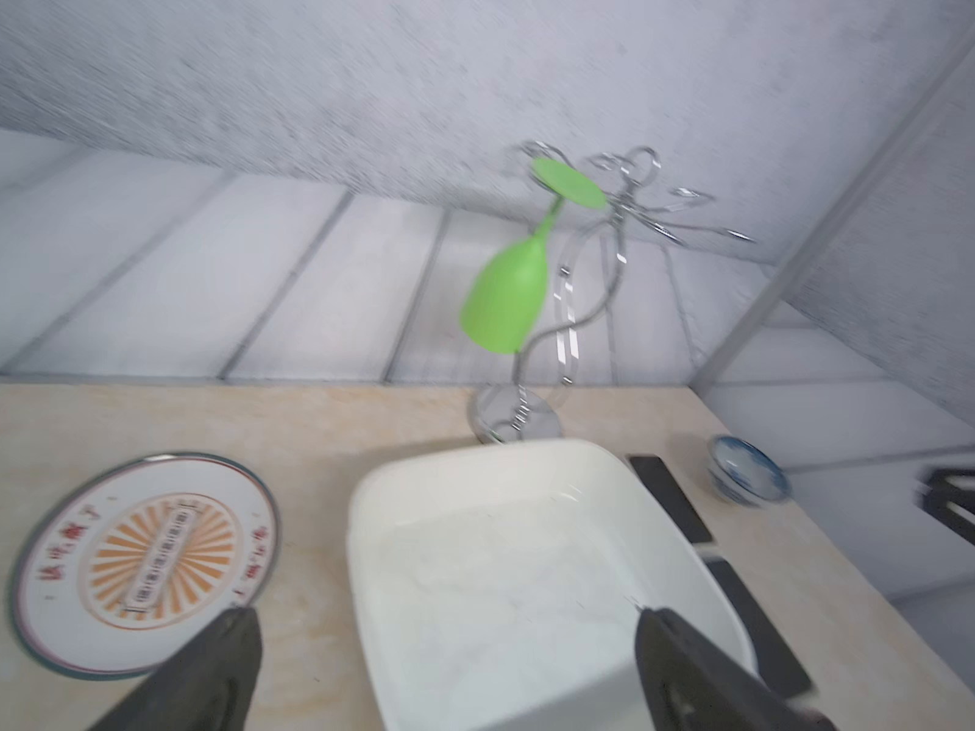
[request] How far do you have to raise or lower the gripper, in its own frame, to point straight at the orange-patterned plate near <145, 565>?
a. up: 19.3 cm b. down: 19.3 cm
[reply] b.
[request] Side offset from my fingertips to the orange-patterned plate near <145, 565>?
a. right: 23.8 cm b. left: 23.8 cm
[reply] b.
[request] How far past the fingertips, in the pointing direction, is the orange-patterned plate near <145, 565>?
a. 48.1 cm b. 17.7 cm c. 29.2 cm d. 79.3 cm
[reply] b.
